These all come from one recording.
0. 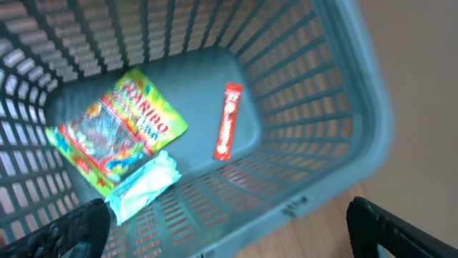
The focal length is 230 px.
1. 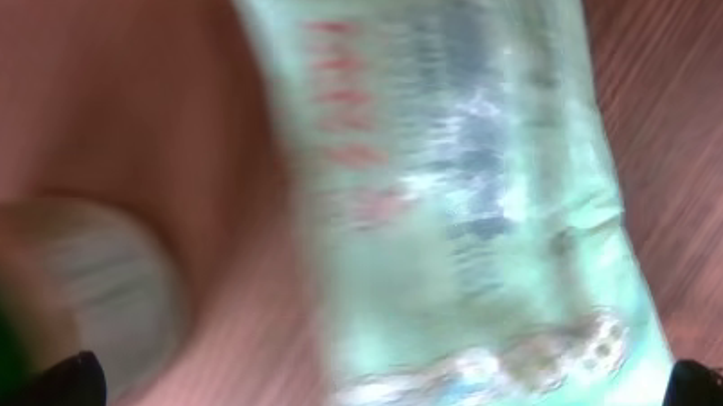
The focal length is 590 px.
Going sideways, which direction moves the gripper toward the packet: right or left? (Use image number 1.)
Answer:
right
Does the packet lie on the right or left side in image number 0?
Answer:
left
